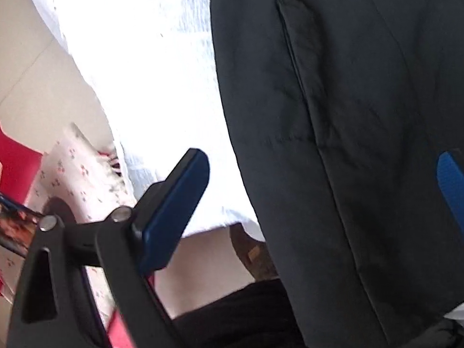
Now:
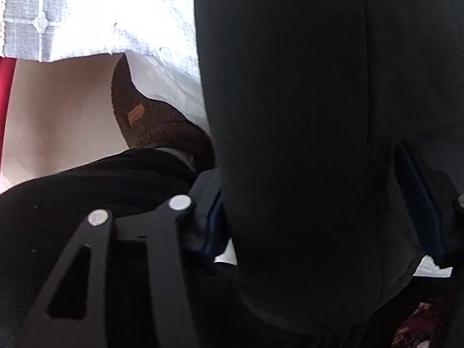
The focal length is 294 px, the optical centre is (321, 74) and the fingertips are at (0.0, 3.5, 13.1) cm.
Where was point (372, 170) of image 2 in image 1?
[357, 280]
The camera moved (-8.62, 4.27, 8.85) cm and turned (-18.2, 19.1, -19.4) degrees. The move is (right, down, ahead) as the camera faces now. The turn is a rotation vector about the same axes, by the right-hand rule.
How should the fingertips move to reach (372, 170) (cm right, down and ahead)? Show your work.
Match in image 1: (357, 280)
Lens distortion: significant, but it mostly cancels in the depth
Corrected for the turn = (357, 280) rotated by (18.2, -19.1, 19.4) degrees = (212, 154)
Parallax in x = 212 − 372 = -160 px
Pixels from centre = 212 − 321 = -109 px
Depth = (focal length × move right − pixels from centre × move ahead) ÷ parallax = (294 × (-8.62) − (-109) × 8.85) ÷ (-160) = (-2534.28 − (-964.65)) ÷ (-160) = -1569.63 ÷ (-160) = 9.8 cm
Right of the camera ≈ 1.8 cm
Down from the camera ≈ 3.4 cm
From the fingertips = (right, down, depth) − fingertips = (1.8, 3.4, 9.8) − (0.0, 3.5, 13.1) = (1.8, -0.1, -3.3) cm
Is that point where the fingertips would close? maybe
